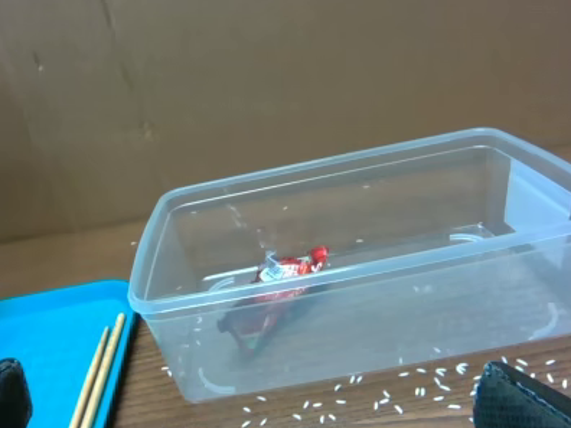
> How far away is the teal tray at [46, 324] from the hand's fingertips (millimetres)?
approx. 425 mm
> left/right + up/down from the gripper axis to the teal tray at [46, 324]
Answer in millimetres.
203 mm to the left / 220 mm down
